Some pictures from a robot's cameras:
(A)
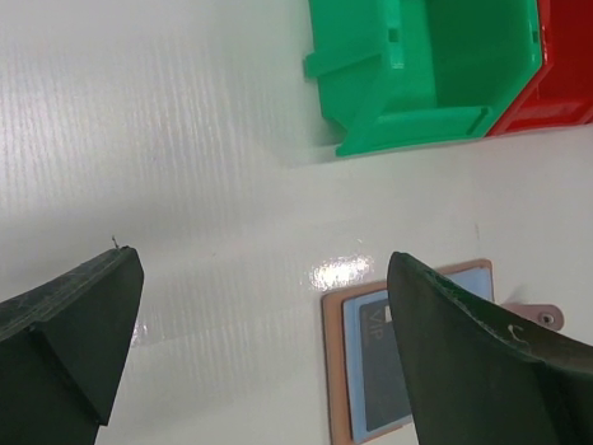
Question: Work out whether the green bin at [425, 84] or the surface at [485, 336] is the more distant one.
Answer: the green bin at [425, 84]

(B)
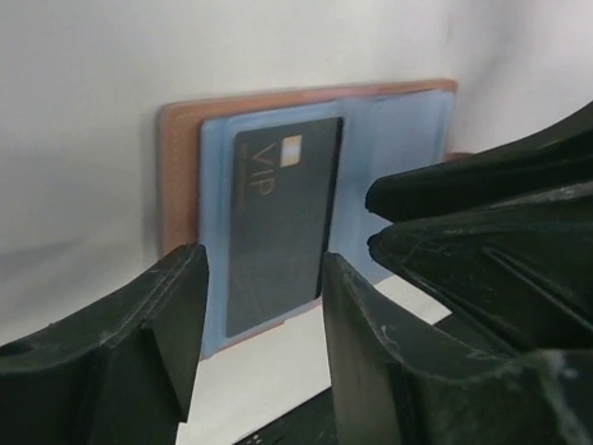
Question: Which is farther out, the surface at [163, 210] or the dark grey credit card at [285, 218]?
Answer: the dark grey credit card at [285, 218]

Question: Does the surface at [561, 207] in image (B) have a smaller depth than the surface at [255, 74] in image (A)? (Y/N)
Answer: Y

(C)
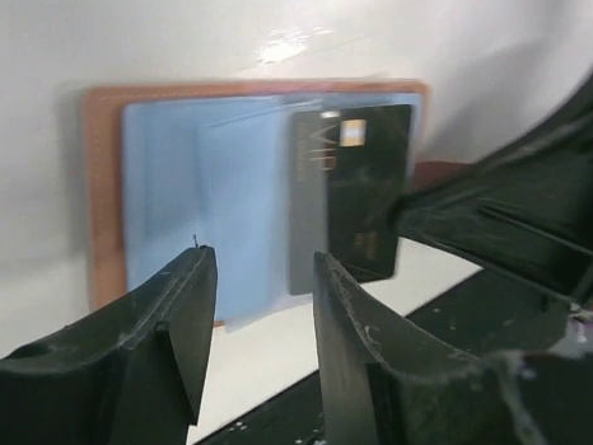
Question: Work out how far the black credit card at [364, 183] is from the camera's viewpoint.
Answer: 22.1cm

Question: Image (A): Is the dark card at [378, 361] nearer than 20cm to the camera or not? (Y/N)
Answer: N

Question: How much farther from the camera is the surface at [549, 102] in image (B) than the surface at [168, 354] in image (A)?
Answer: 5.7cm

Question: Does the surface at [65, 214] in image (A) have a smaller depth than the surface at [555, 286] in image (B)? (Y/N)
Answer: N

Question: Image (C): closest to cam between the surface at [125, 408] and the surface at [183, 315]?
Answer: the surface at [125, 408]

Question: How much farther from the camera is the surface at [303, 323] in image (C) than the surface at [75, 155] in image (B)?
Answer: 11.5cm

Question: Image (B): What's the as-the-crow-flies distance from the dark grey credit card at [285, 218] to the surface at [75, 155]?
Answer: 8.5cm

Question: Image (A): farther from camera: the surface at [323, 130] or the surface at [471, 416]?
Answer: the surface at [323, 130]

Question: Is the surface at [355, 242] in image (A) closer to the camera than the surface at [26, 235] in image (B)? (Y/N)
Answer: N

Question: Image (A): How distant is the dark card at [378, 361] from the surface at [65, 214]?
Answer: 21.6cm

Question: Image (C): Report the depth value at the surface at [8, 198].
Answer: 15.2cm

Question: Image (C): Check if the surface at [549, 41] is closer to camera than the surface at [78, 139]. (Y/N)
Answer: N

